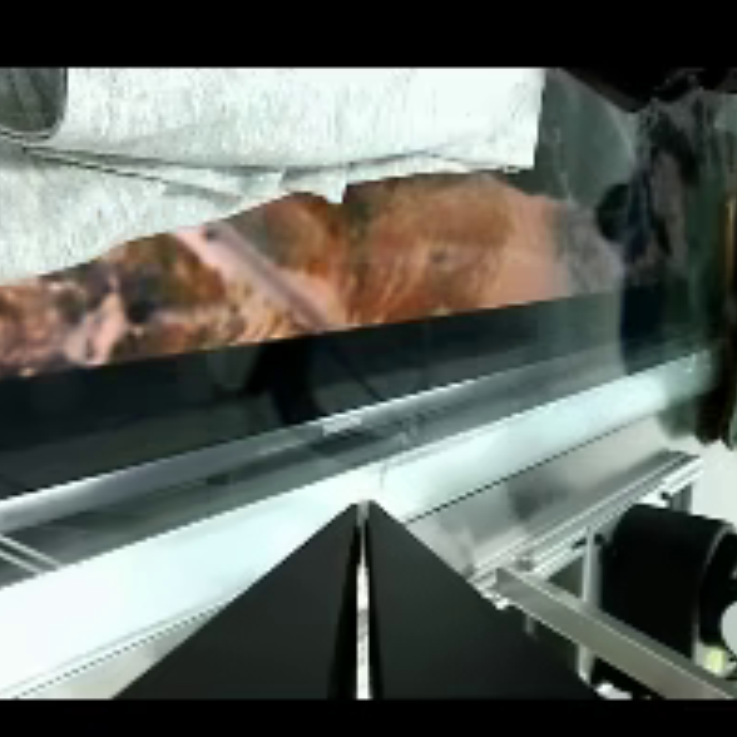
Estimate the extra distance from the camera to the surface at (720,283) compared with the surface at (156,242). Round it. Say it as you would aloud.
fifty centimetres

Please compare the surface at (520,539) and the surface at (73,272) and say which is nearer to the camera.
the surface at (73,272)

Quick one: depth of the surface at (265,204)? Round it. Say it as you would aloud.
thirty-nine centimetres

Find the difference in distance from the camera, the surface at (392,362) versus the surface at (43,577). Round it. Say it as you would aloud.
seventeen centimetres

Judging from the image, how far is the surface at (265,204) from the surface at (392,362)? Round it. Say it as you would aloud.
thirteen centimetres

